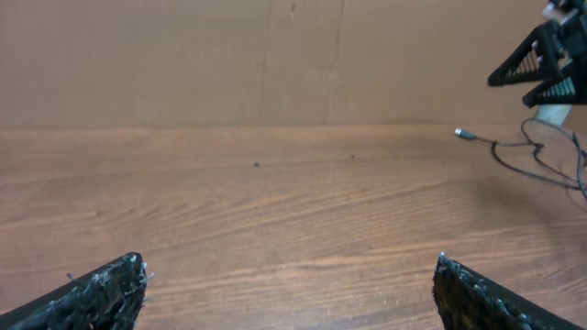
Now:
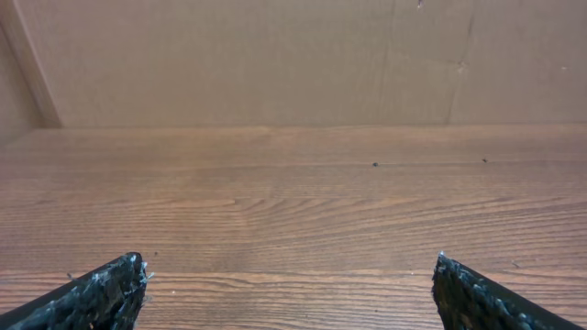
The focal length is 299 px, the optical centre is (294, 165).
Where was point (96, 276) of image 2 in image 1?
on the gripper
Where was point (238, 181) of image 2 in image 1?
[102, 191]
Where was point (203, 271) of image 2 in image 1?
hidden
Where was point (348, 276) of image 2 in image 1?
[221, 279]
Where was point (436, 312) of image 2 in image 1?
[302, 299]
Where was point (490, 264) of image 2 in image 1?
[351, 249]
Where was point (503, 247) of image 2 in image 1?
[361, 233]
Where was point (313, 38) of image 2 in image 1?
[189, 36]
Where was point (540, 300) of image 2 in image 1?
[385, 273]
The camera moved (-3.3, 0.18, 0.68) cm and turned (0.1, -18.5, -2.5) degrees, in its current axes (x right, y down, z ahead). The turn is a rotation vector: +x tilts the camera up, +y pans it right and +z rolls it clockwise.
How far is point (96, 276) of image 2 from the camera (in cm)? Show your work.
Same point in image 1: it moves with the camera, so can't triangulate
Depth by eye ≈ 7.5 cm
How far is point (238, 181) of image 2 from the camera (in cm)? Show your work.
Same point in image 1: (102, 191)
Lens distortion: small
Without the rotation = (102, 191) rotated by (-0.1, 18.5, 2.5) degrees = (217, 183)
Parallax in x = 217 - 238 = -21 px
Pixels from centre = 217 - 294 = -77 px
Depth = (focal length × move right - pixels from centre × move ahead) / parallax = (299 × (-3.3) - (-77) × 0.68) / (-21) = (-986.7 - (-52.36)) / (-21) = -934.34 / (-21) = 44.5 cm
